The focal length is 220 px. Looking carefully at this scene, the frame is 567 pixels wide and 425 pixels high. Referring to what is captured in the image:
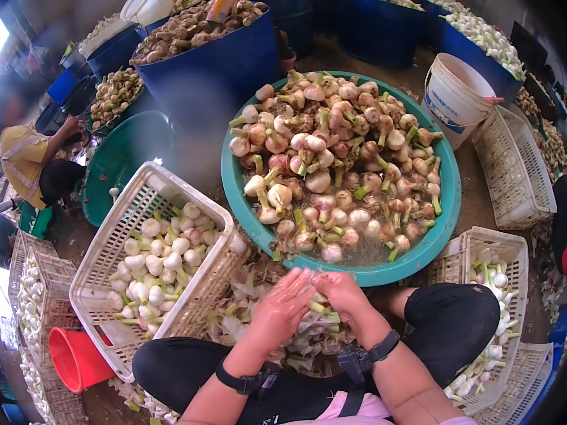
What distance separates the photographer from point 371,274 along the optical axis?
1.508 feet

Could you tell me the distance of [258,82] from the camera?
628 mm

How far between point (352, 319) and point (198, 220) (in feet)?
1.842

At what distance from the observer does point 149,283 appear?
54.5 cm

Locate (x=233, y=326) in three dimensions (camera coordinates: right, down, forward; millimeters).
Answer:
(-137, 326, 551)

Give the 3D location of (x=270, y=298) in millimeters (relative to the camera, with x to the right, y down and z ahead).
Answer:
(-18, 134, 322)

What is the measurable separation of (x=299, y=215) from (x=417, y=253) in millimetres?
330

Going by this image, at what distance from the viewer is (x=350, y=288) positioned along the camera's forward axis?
1.082 feet

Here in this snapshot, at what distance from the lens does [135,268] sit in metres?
0.532

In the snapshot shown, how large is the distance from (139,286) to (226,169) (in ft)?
1.408

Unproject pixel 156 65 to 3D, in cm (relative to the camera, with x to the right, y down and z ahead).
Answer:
(-37.3, -45.5, 46.3)

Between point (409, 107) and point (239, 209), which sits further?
point (409, 107)

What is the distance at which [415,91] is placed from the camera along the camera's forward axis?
3.165 feet

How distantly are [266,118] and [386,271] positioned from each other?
1.692 ft

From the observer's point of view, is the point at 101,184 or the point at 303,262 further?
the point at 101,184

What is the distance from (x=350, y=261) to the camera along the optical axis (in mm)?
525

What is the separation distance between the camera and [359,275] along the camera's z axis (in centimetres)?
46.0

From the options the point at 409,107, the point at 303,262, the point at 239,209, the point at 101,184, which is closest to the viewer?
the point at 303,262

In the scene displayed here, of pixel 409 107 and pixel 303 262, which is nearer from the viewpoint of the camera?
pixel 303 262

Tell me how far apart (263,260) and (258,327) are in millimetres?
367

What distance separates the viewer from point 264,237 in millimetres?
505

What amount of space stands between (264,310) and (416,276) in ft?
1.912

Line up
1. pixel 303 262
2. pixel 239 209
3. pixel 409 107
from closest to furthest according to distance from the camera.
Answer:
pixel 303 262 → pixel 239 209 → pixel 409 107
